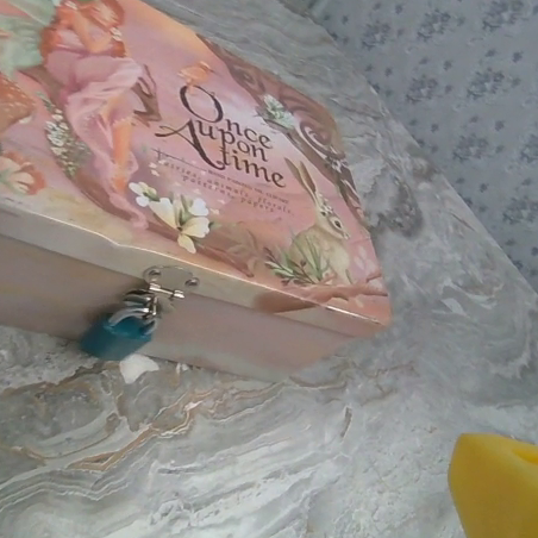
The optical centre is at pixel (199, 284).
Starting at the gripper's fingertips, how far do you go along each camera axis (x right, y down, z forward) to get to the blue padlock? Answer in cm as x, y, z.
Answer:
-3.9, -1.2, 11.4
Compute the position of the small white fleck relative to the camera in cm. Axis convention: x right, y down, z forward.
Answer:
-3.3, 4.4, 24.4
